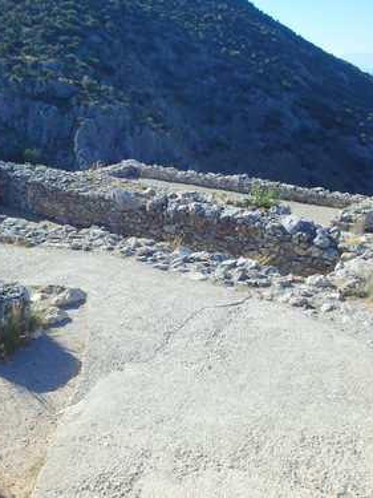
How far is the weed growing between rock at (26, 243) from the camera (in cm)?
693.8
